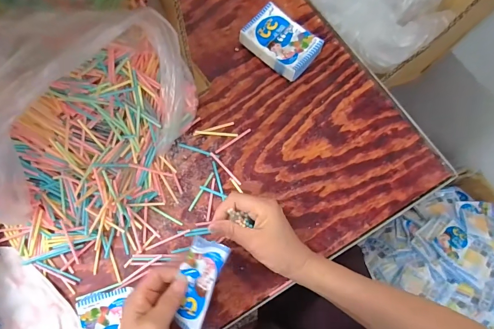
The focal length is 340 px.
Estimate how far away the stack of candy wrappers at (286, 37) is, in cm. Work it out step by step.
Edges: (251, 19), (311, 64)
Actual size ≈ 11.3 cm
Size in pixels = √((311 − 251)² + (64 − 19)²) = 75 px
Depth = focal length × actual size / size in pixels = 340 × 11.3 / 75 = 51.2 cm
